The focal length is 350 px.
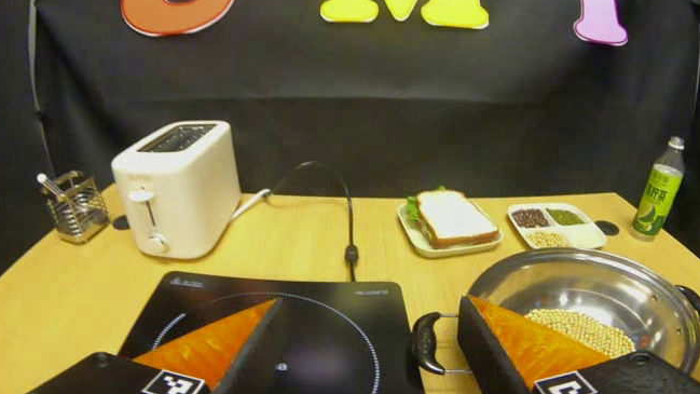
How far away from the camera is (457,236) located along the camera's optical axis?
462 mm

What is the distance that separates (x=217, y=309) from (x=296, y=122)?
466 mm

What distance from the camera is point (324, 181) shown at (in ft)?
2.35

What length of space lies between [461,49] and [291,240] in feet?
1.70

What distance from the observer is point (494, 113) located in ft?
2.13

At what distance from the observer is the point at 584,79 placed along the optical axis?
580mm

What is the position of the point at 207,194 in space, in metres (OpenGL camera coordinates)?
(-0.197, -0.001, -0.450)

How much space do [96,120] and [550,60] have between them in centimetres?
101.8

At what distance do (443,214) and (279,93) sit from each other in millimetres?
406

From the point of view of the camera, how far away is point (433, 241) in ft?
1.56

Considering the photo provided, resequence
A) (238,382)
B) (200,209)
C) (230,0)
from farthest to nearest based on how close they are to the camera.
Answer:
1. (230,0)
2. (200,209)
3. (238,382)

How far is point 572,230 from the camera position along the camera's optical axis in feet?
1.51

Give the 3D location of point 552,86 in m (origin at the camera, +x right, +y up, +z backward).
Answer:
(0.428, 0.256, -0.603)

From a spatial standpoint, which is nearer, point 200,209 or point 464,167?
point 200,209

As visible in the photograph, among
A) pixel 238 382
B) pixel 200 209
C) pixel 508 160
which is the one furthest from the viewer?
pixel 508 160

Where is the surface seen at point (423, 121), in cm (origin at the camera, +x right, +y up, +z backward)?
(14.9, 17.3, -67.3)

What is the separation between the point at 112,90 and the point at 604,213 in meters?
1.05

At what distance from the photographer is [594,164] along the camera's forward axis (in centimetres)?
65.2

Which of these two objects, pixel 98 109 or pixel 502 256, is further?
pixel 98 109

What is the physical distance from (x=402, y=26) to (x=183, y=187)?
516 mm

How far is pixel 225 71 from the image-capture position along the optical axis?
0.61 meters

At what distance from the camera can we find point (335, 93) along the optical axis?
2.126 ft

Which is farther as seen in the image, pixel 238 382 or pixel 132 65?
pixel 132 65
